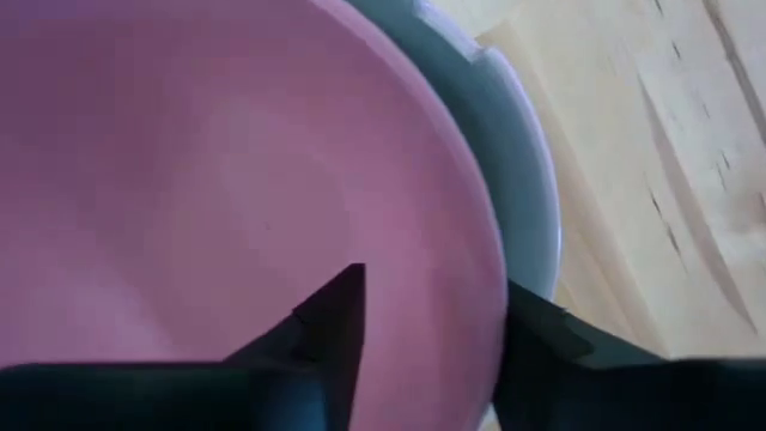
Prompt: Do the fingers need to come up or go down in the wrist cam's view to aim at the pale pink bowl seen at (216,180)?
Response: up

Prompt: sideways offset the pale pink bowl seen at (216,180) vs gripper
Measure in cm.
Response: left: 7.1

Prompt: what's the forward distance to the pale pink bowl seen at (216,180) from the fingertips along the gripper's pointing direction
Measure in cm. Just the number.
Response: 4.0

